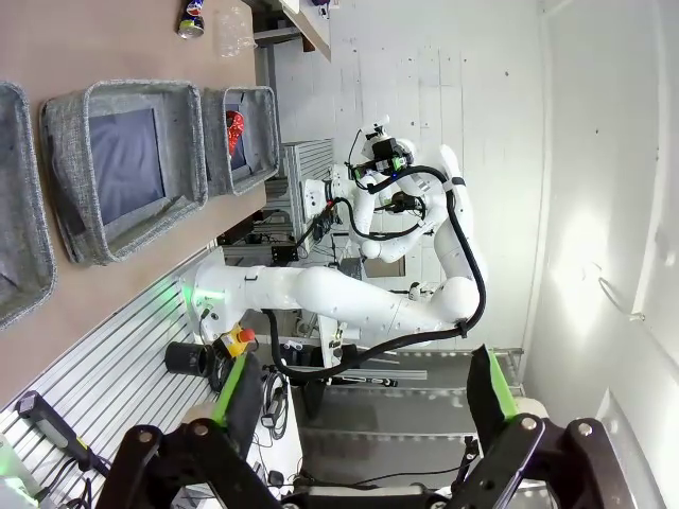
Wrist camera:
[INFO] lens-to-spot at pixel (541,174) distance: 3342 mm
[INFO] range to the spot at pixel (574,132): 2657 mm
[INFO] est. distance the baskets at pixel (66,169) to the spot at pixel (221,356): 825 mm
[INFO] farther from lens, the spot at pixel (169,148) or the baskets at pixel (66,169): the spot at pixel (169,148)
